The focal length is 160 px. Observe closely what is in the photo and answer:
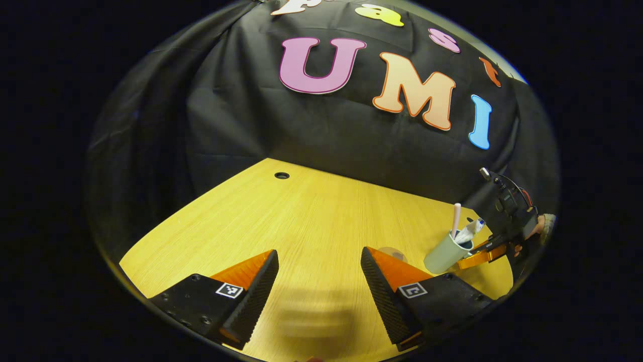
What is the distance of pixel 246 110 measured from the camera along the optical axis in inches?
19.67

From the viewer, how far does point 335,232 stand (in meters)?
0.331

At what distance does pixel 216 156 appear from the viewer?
1.781 feet

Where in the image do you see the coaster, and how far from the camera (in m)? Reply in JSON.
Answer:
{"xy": [389, 250], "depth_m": 0.304}

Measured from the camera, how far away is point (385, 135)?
0.524 m

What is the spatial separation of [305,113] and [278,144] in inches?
6.73

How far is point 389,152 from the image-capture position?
1.816ft

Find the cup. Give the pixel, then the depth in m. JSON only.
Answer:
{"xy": [444, 255], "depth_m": 0.227}

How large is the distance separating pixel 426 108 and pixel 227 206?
0.730 metres

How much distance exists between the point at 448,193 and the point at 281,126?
32.03 inches

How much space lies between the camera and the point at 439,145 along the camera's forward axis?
1.634 ft

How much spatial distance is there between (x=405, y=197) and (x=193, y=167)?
0.914 m

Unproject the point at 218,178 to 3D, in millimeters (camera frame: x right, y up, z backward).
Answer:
(-439, 40, -587)

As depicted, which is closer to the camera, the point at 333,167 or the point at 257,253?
the point at 257,253

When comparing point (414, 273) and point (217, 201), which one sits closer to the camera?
point (414, 273)

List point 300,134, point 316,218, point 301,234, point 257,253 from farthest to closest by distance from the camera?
point 300,134
point 316,218
point 301,234
point 257,253

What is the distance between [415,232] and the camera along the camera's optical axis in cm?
38.1

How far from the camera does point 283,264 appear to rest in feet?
0.759

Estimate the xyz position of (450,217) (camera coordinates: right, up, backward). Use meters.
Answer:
(0.538, -0.146, -0.500)
